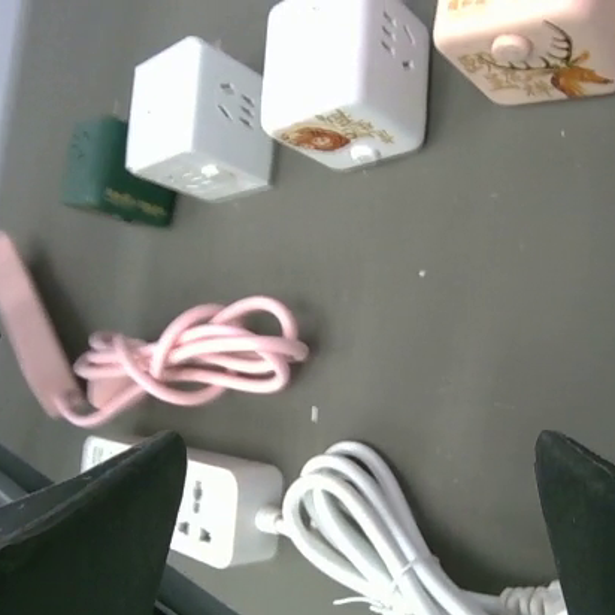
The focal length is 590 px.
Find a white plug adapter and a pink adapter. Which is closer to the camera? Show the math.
White plug adapter: pixel (347, 60), depth: about 23.0 cm
Pink adapter: pixel (526, 51), depth: about 19.6 cm
Depths: 19.6 < 23.0
Closer to the camera: pink adapter
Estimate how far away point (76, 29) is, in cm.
54.5
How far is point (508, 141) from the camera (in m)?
0.241
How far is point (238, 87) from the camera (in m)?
0.313
